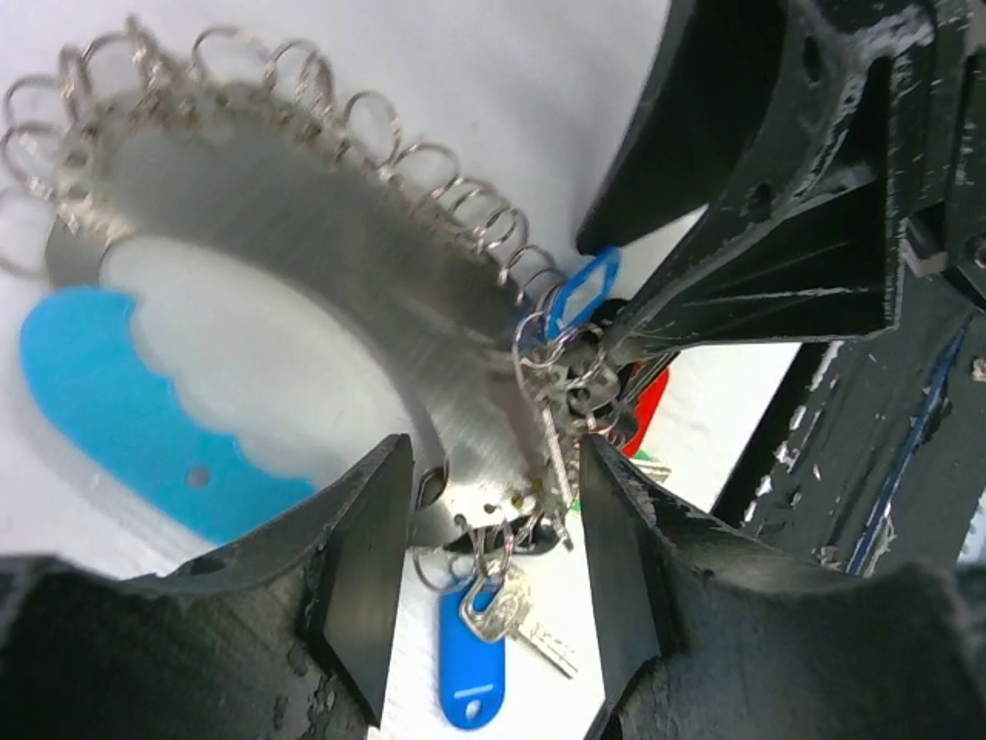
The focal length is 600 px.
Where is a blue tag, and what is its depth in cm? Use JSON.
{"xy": [470, 663], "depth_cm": 19.3}
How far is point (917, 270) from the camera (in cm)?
15.6
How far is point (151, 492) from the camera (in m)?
0.16
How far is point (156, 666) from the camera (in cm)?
4.4
